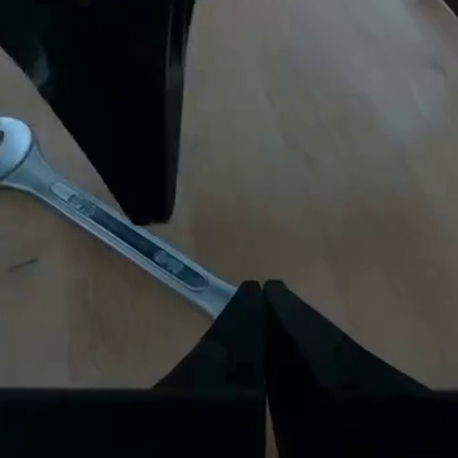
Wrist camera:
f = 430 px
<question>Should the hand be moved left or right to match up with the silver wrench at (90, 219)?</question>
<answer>left</answer>
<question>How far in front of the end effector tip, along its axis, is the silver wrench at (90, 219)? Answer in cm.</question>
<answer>3.9</answer>
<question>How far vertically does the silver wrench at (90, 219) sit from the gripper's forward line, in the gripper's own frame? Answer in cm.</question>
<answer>up 0.6</answer>
